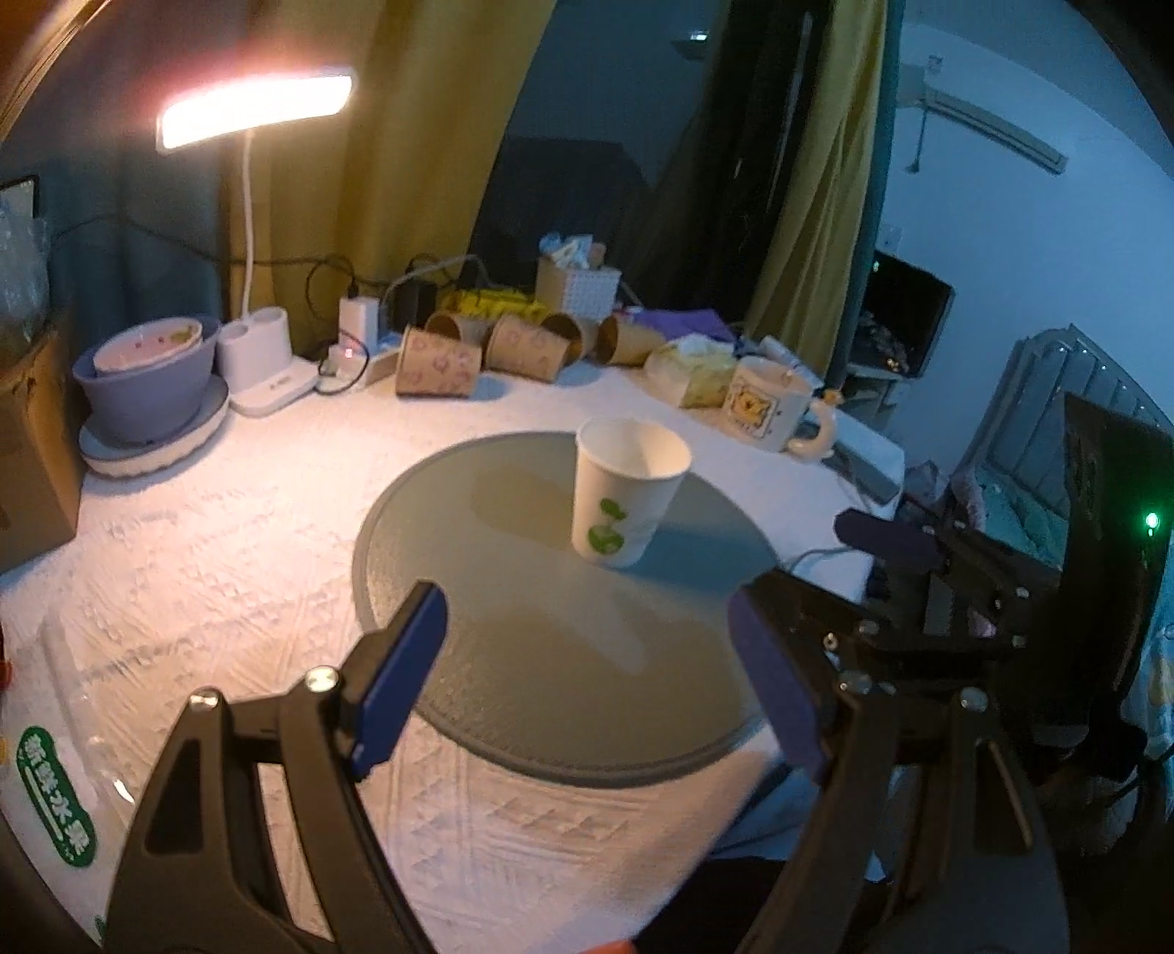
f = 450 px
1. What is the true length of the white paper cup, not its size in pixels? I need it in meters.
0.098 m
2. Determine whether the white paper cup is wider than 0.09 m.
no
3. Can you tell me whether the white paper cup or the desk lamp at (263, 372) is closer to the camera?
the white paper cup
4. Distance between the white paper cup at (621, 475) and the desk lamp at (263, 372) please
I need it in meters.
0.386 m
